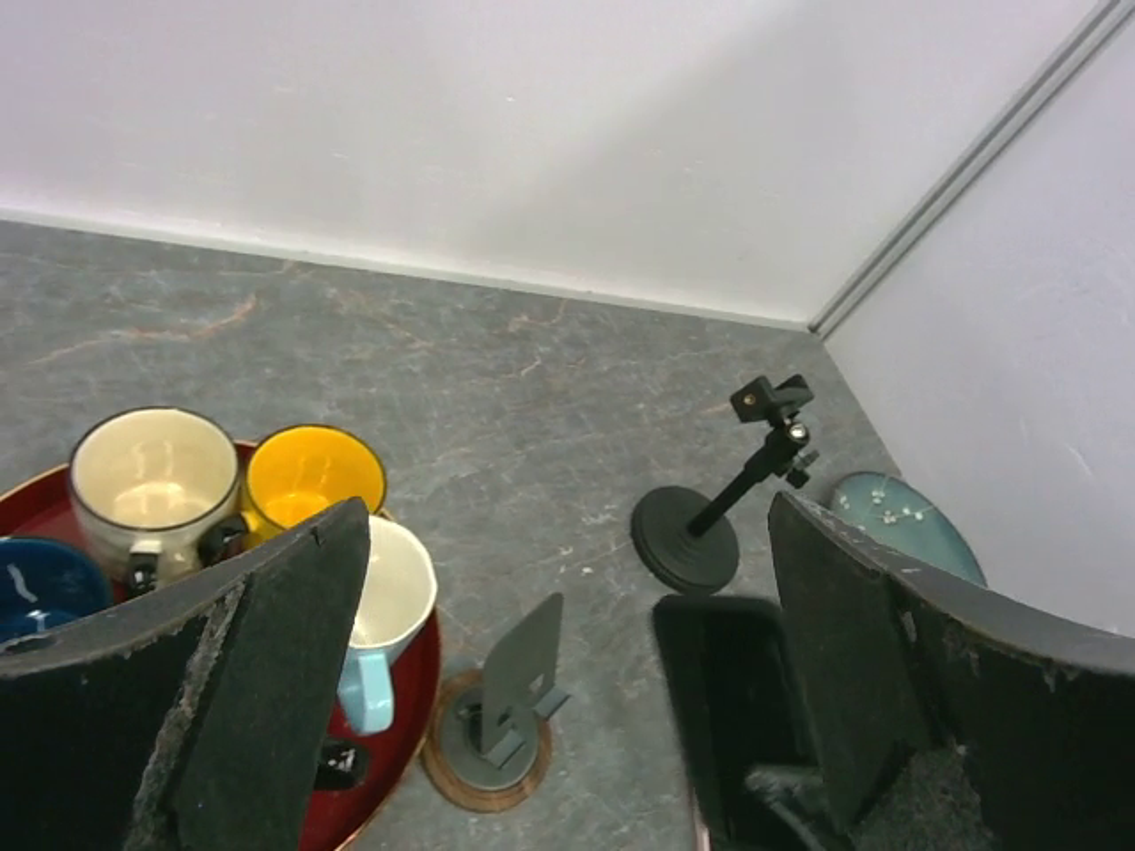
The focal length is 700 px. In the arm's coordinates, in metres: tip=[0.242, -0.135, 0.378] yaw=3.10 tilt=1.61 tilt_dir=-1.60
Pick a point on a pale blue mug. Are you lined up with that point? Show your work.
Pale blue mug: at (399, 589)
Where the gripper would land, going straight down: below the image
Offset right in the image ≈ 0.003 m
Offset up in the image ≈ 0.114 m
Image right, in the arm's axes = (cos(yaw), sin(yaw)) = (cos(3.10), sin(3.10)) = (-0.999, 0.042)
Image up, in the arm's axes = (-sin(yaw), cos(yaw)) = (-0.042, -0.999)
Move = offset right × image right + offset up × image up = 0.003 × (-0.999, 0.042) + 0.114 × (-0.042, -0.999) = (-0.008, -0.114) m
Goal = tip + move = (0.242, -0.135) + (-0.008, -0.114) = (0.234, -0.249) m
Length of the move = √((-0.008)² + (-0.114)²) = 0.114 m
Lined up (within 0.02 m)? 0.114 ≥ 0.02, so no
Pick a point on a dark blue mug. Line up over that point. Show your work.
Dark blue mug: at (54, 585)
Where the gripper would land, going straight down: below the image
Offset right in the image ≈ -0.174 m
Offset up in the image ≈ 0.103 m
Image right, in the arm's axes = (cos(yaw), sin(yaw)) = (cos(3.10), sin(3.10)) = (-0.999, 0.042)
Image up, in the arm's axes = (-sin(yaw), cos(yaw)) = (-0.042, -0.999)
Move = offset right × image right + offset up × image up = -0.174 × (-0.999, 0.042) + 0.103 × (-0.042, -0.999) = (0.169, -0.110) m
Goal = tip + move = (0.242, -0.135) + (0.169, -0.110) = (0.411, -0.245) m
Length of the move = √(0.169² + (-0.110)²) = 0.202 m
Lined up to begin with (within 0.02 m)? 0.202 ≥ 0.02, so no
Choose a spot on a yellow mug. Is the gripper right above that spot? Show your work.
Yellow mug: at (305, 468)
Where the gripper would land, going straight down: below the image
Offset right in the image ≈ -0.069 m
Offset up in the image ≈ 0.216 m
Image right, in the arm's axes = (cos(yaw), sin(yaw)) = (cos(3.10), sin(3.10)) = (-0.999, 0.042)
Image up, in the arm's axes = (-sin(yaw), cos(yaw)) = (-0.042, -0.999)
Move = offset right × image right + offset up × image up = -0.069 × (-0.999, 0.042) + 0.216 × (-0.042, -0.999) = (0.060, -0.219) m
Goal = tip + move = (0.242, -0.135) + (0.060, -0.219) = (0.302, -0.354) m
Length of the move = √(0.060² + (-0.219)²) = 0.227 m
Lined up (within 0.02 m)? 0.227 ≥ 0.02, so no
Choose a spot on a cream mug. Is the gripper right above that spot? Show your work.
Cream mug: at (155, 470)
Where the gripper would land, going straight down: below the image
Offset right in the image ≈ -0.157 m
Offset up in the image ≈ 0.194 m
Image right, in the arm's axes = (cos(yaw), sin(yaw)) = (cos(3.10), sin(3.10)) = (-0.999, 0.042)
Image up, in the arm's axes = (-sin(yaw), cos(yaw)) = (-0.042, -0.999)
Move = offset right × image right + offset up × image up = -0.157 × (-0.999, 0.042) + 0.194 × (-0.042, -0.999) = (0.149, -0.200) m
Goal = tip + move = (0.242, -0.135) + (0.149, -0.200) = (0.391, -0.335) m
Length of the move = √(0.149² + (-0.200)²) = 0.249 m
Lined up (within 0.02 m)? 0.249 ≥ 0.02, so no
